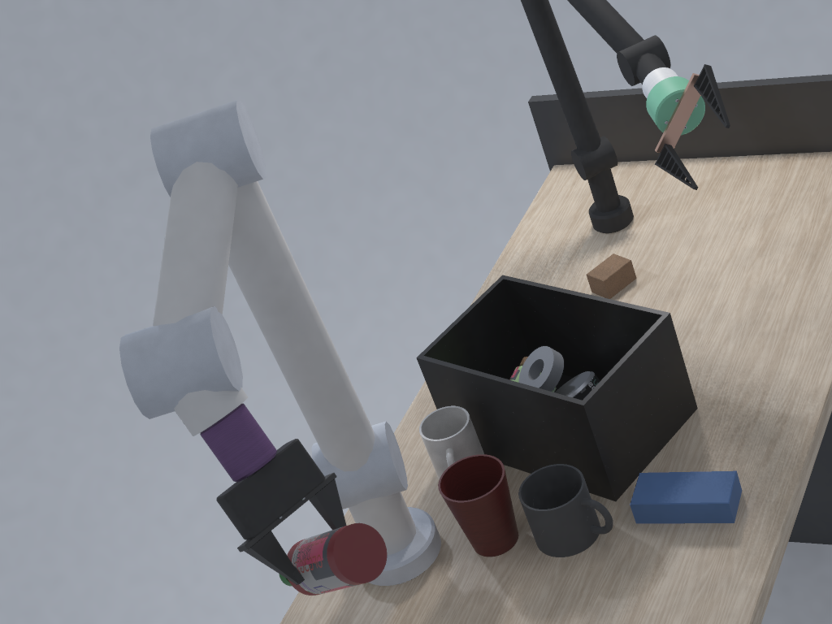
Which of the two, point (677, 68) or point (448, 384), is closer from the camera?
point (448, 384)

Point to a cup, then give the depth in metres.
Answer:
[481,503], 2.113 metres

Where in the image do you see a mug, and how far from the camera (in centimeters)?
(565,521), 210.3 centimeters

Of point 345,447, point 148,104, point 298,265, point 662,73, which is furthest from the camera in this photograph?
point 148,104

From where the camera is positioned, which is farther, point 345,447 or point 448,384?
point 448,384

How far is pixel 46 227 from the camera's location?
5580mm

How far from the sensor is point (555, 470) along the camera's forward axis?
216.3 cm

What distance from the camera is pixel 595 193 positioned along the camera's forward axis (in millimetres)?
2696

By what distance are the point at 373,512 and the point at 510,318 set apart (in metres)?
0.419

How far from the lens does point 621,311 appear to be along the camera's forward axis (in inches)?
88.88

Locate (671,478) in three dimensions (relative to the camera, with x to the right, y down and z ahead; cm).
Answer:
(33.2, 21.6, 214.0)

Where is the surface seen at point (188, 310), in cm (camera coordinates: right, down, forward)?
(-23.7, -0.1, 172.0)

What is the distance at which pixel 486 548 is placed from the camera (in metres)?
2.170

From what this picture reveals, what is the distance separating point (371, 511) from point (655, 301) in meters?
0.630

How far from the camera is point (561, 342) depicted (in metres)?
2.398

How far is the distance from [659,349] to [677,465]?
0.519 feet

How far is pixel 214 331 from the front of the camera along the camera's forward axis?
67.00 inches

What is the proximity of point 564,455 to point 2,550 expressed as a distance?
92.69 inches

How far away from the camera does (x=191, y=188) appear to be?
5.820 feet
